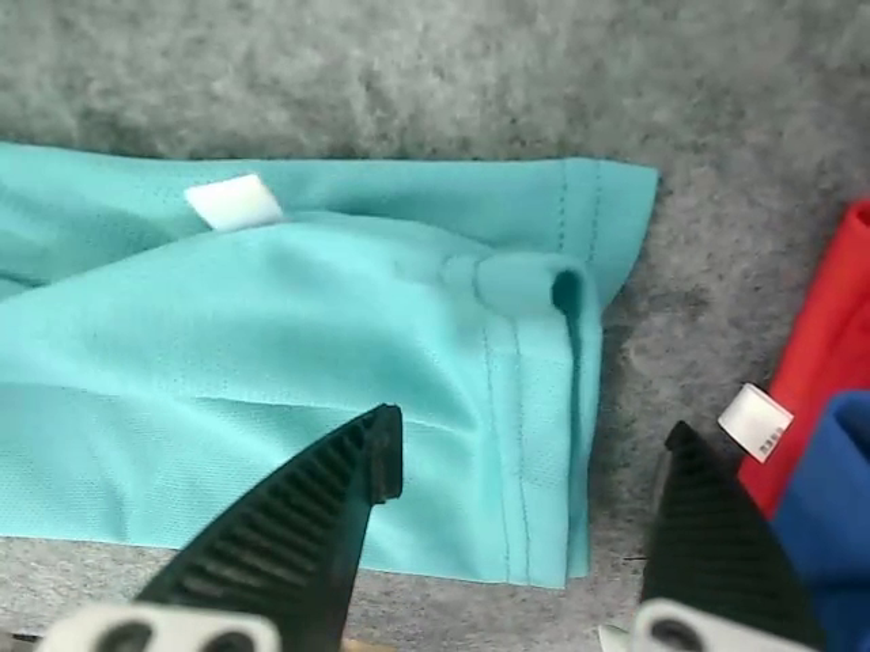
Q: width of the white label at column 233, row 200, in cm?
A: About 1.1 cm.
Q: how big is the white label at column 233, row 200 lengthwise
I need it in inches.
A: It measures roughly 0.7 in.
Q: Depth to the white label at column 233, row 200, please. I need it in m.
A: 0.129 m or so.
